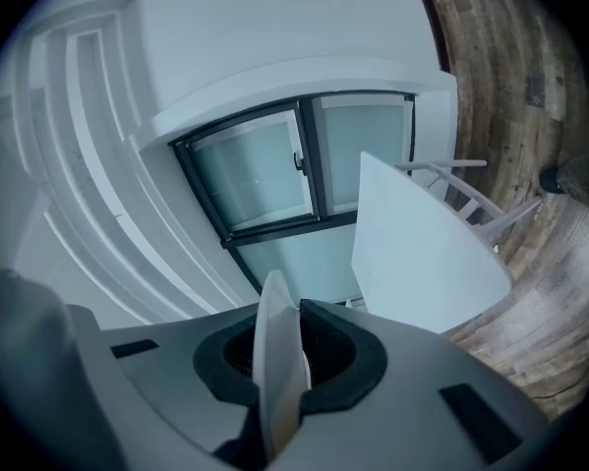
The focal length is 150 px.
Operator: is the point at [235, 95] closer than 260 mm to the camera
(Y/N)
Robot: N
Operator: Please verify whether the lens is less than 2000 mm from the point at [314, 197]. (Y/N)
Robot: Y
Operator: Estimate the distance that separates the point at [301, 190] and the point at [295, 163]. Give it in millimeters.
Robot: 207
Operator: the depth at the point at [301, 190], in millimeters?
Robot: 1063
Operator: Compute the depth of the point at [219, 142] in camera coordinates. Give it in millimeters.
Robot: 792
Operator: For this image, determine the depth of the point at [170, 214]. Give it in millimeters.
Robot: 733
